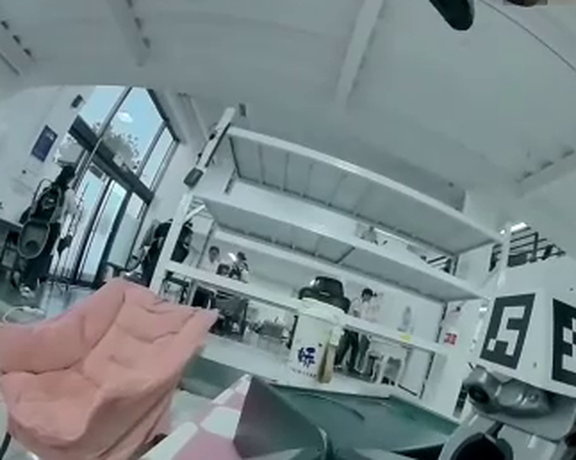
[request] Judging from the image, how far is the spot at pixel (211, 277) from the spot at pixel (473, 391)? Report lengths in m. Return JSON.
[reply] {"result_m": 1.37}
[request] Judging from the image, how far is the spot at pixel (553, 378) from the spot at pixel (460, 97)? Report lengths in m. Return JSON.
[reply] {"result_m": 2.48}
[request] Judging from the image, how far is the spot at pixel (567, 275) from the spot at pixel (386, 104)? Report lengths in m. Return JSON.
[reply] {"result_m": 4.14}
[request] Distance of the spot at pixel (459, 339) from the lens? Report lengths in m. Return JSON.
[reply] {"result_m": 1.62}
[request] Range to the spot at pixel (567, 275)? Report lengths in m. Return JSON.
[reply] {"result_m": 3.10}
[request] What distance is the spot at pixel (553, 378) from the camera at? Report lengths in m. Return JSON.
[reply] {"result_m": 0.09}
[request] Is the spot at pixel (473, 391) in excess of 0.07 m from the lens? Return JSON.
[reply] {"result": true}
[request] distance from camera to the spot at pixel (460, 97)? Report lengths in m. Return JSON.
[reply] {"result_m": 1.92}
